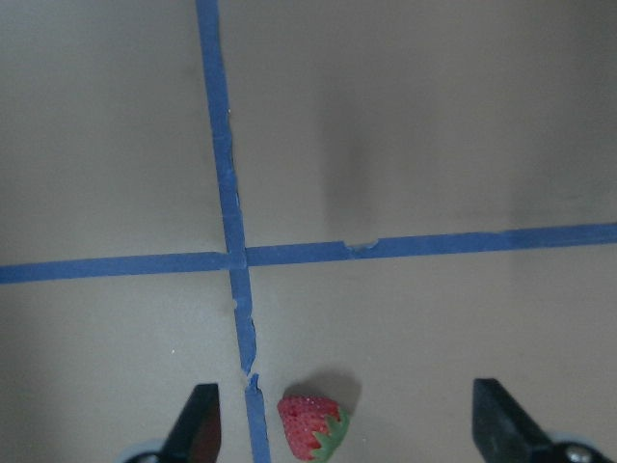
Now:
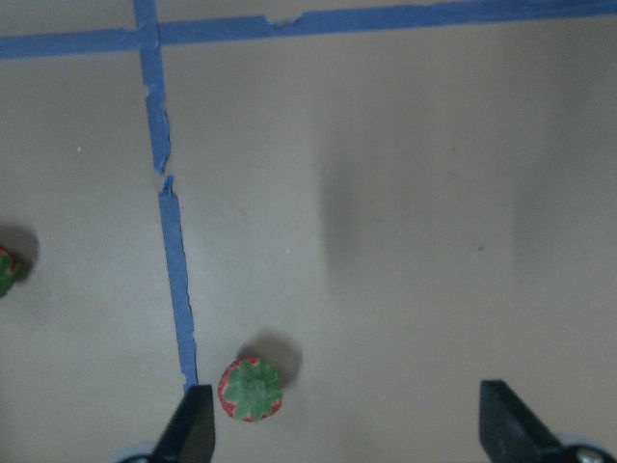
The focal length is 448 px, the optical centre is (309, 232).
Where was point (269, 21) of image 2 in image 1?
[348, 246]
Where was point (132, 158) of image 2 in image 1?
[221, 360]
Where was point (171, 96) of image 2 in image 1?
[257, 308]
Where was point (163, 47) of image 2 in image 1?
[251, 268]
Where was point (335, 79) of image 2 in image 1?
[409, 294]
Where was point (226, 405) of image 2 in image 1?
out of view
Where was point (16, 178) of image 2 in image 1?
[116, 375]
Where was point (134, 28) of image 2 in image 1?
[225, 252]
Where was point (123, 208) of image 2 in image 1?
hidden
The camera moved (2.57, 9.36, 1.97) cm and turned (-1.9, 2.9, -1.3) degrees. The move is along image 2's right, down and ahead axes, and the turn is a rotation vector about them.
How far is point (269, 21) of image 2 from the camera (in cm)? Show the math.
In image 1: (348, 246)
Lens distortion: small
Corrected for the turn = (348, 246) rotated by (1.9, -2.9, 1.3) degrees = (325, 232)
Parallax in y = 232 - 21 = 211 px
Pixels from centre = 232 - 232 = 0 px
Depth = (focal length * move down - pixels from centre * move ahead) / parallax = (448 * 9.36 - 0 * 1.97) / 211 = (4193.28 - 0) / 211 = 4193.28 / 211 = 19.9 cm
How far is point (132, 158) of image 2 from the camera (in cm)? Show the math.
In image 1: (221, 360)
Lens distortion: small
Corrected for the turn = (221, 360) rotated by (1.9, -2.9, 1.3) degrees = (195, 343)
Parallax in y = 343 - 158 = 185 px
Pixels from centre = 343 - 232 = 111 px
Depth = (focal length * move down - pixels from centre * move ahead) / parallax = (448 * 9.36 - 111 * 1.97) / 185 = (4193.28 - 218.67) / 185 = 3974.61 / 185 = 21.5 cm
